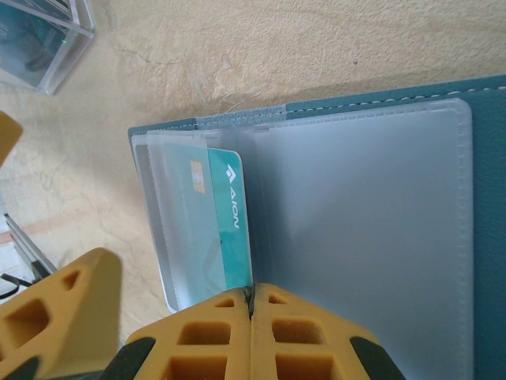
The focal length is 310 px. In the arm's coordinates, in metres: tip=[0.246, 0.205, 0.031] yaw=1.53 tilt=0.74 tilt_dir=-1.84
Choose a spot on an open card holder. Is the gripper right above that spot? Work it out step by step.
Open card holder: pixel (489, 237)
Where the gripper would land: (291, 272)
Offset right in the picture ~ 0.050 m
Offset up in the picture ~ 0.030 m
Picture right, in the arm's axes = (cos(yaw), sin(yaw)) = (cos(1.53), sin(1.53)) = (0.041, 0.999)
Picture up, in the arm's axes = (-sin(yaw), cos(yaw)) = (-0.999, 0.041)
Move = offset right * picture right + offset up * picture up = 0.050 * (0.041, 0.999) + 0.030 * (-0.999, 0.041) = (-0.028, 0.051) m
New position = tip + move = (0.246, 0.205) + (-0.028, 0.051) = (0.218, 0.256) m
Length of the move = sqrt((-0.028)**2 + 0.051**2) = 0.058 m
Lined up (within 0.02 m)? 0.058 >= 0.02, so no
